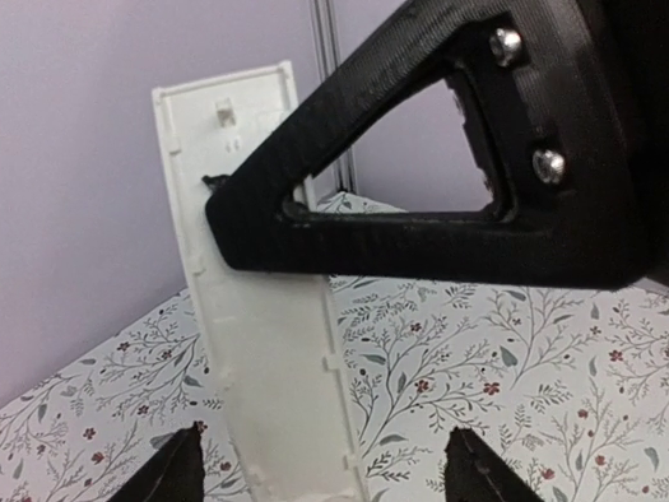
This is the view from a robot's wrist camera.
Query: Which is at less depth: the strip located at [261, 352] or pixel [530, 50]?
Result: Pixel [530, 50].
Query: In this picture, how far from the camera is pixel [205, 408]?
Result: Pixel [205, 408] sits about 450 mm away.
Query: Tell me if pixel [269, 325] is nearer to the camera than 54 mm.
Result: no
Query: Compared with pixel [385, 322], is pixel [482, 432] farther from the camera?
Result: no
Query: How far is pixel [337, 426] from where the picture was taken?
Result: Its depth is about 99 mm.
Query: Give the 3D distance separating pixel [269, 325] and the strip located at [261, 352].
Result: They're about 7 mm apart.
